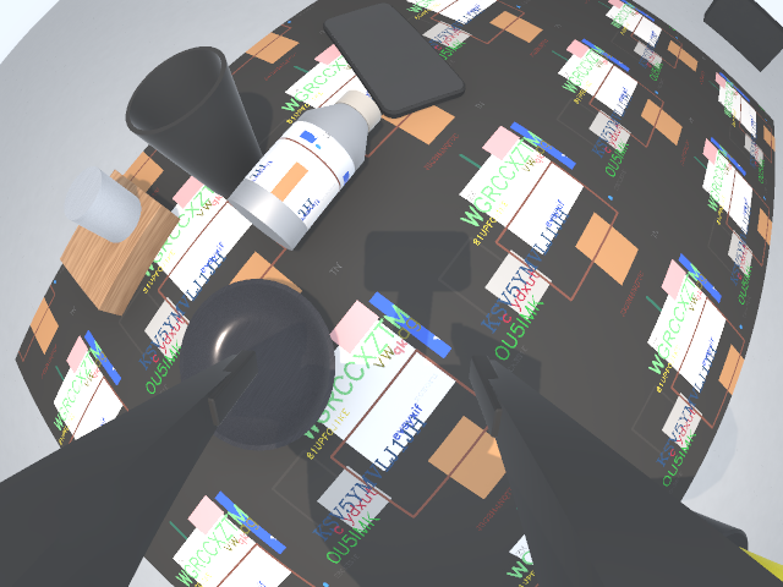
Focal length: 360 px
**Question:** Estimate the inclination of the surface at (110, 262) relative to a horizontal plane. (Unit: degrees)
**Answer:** 0

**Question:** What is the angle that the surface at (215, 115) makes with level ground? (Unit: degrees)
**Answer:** 84

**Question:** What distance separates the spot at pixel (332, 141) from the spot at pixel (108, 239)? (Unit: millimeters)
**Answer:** 169

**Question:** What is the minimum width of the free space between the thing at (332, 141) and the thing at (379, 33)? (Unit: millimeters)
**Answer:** 17

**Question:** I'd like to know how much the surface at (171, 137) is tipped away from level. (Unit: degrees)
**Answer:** 84

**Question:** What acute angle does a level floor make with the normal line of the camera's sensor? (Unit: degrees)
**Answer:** 78

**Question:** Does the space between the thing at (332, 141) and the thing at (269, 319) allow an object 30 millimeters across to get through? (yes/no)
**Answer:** No.

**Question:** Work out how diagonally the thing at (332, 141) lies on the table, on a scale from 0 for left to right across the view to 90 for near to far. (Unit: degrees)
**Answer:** 55

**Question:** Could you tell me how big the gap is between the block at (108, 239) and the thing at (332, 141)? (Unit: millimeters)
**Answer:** 59

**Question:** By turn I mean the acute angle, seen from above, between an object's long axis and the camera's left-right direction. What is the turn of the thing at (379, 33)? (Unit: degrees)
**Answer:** 64

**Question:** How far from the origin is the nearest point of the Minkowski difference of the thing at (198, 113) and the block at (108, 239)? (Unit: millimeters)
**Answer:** 29

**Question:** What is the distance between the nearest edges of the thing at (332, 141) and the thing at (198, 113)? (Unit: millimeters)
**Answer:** 14

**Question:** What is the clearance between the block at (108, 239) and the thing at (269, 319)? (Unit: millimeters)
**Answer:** 70

